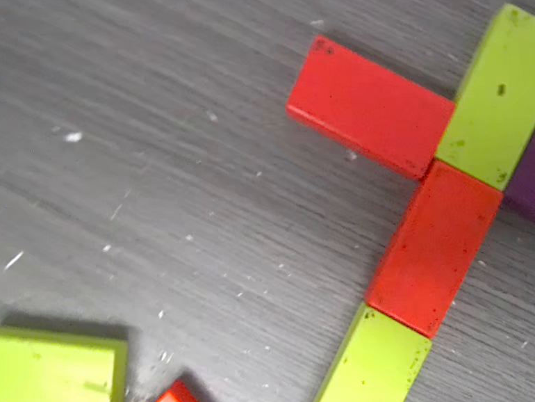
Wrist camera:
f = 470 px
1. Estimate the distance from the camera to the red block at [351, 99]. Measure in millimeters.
179
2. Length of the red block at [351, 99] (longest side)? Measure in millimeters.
58
